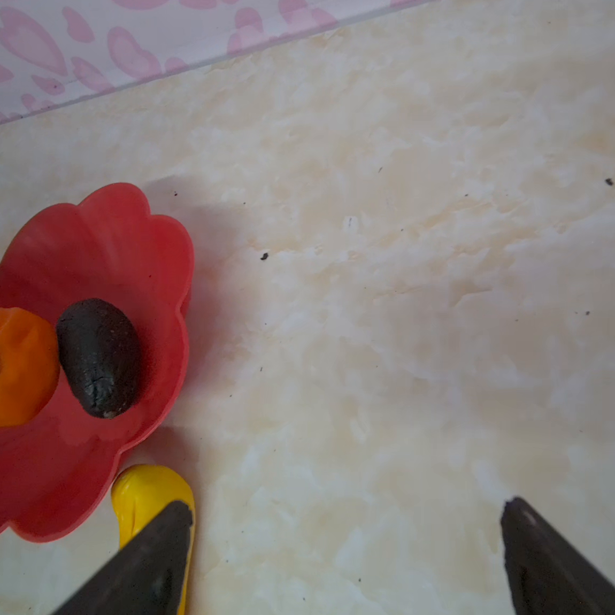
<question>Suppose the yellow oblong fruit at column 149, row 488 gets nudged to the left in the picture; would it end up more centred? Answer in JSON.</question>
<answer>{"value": "no"}</answer>
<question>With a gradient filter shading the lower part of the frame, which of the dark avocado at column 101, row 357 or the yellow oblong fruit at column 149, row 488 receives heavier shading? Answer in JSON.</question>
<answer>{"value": "the yellow oblong fruit"}</answer>
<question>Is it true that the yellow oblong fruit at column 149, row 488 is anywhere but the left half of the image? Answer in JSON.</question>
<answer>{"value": "no"}</answer>
